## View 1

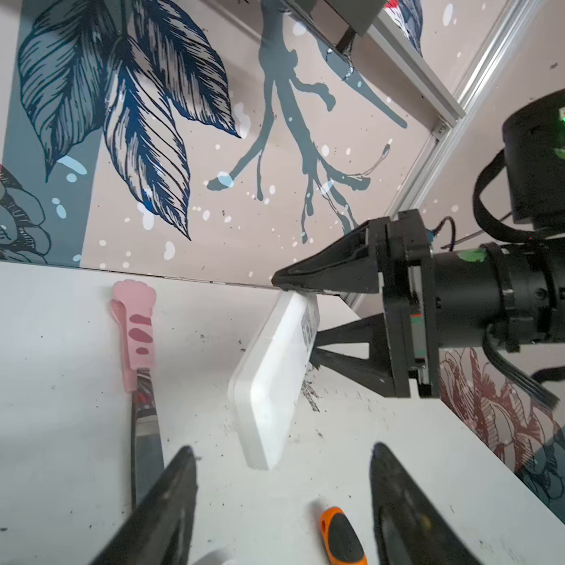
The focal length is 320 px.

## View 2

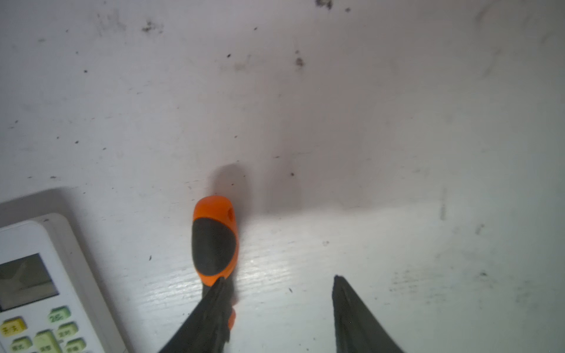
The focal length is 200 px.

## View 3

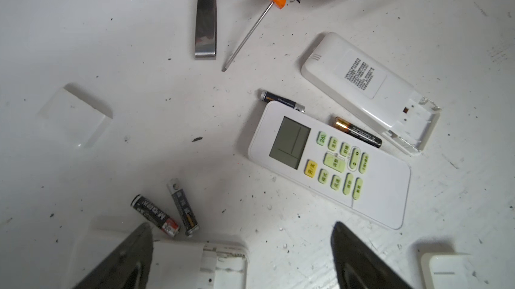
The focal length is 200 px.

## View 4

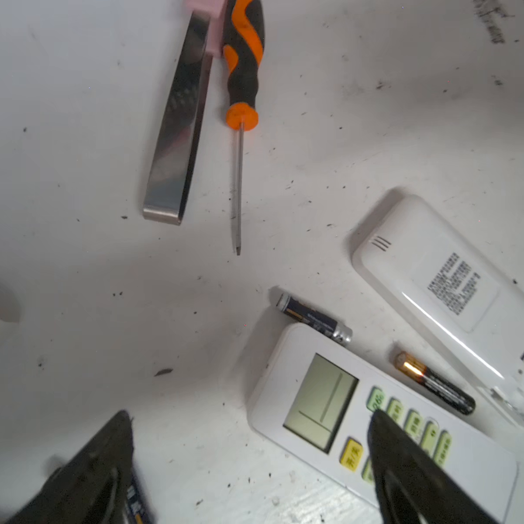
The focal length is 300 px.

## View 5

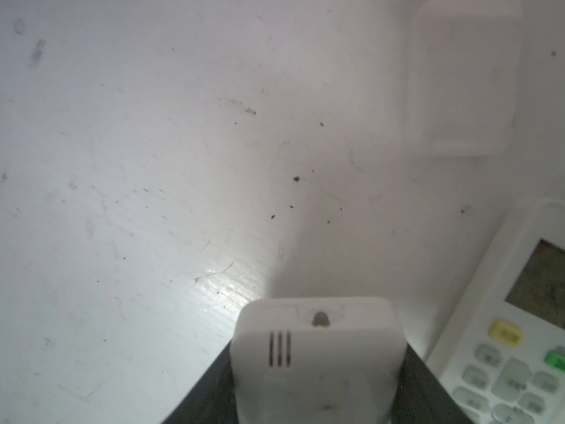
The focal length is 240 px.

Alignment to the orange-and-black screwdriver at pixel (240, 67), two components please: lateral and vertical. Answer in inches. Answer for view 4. 0.1 in left, 4.0 in up
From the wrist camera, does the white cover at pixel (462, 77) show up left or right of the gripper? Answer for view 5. Right
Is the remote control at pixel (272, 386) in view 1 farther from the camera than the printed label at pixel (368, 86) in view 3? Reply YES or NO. NO
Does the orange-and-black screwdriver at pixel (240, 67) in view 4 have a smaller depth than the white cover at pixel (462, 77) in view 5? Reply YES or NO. NO
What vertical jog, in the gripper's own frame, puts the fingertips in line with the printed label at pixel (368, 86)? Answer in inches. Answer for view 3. 1.1 in up
